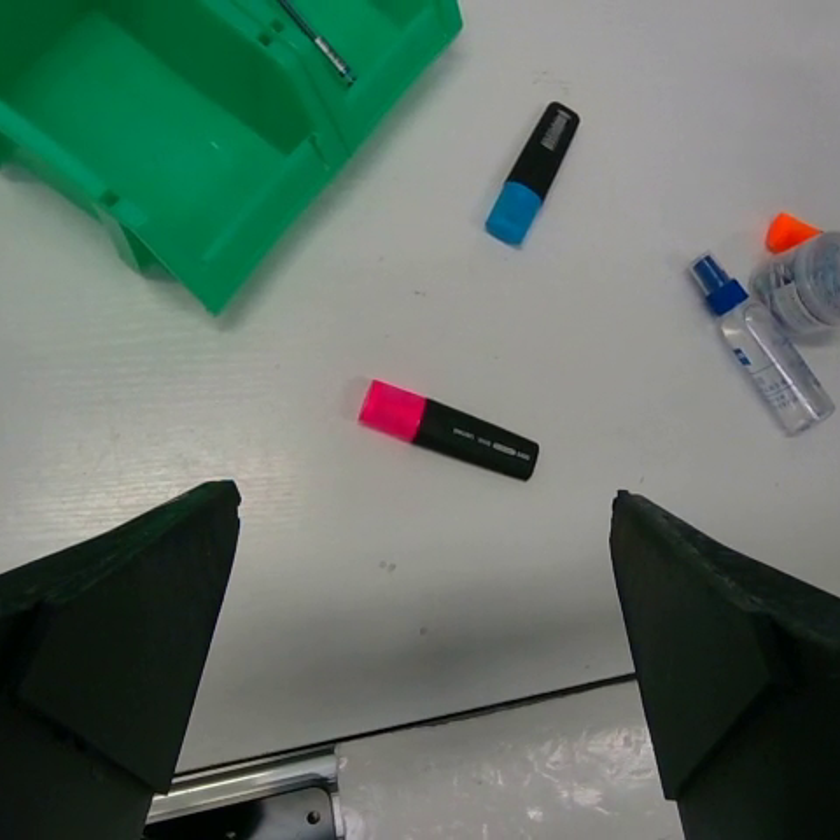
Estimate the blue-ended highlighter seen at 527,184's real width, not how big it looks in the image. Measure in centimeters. 2.6 centimeters
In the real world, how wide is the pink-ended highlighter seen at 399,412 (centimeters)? 2.6 centimeters
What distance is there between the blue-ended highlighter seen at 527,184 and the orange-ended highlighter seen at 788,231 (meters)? 0.191 meters
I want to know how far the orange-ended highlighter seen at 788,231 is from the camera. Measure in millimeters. 470 millimeters
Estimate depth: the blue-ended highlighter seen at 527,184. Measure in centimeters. 42.4 centimeters
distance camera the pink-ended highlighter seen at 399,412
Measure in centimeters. 37.9 centimeters
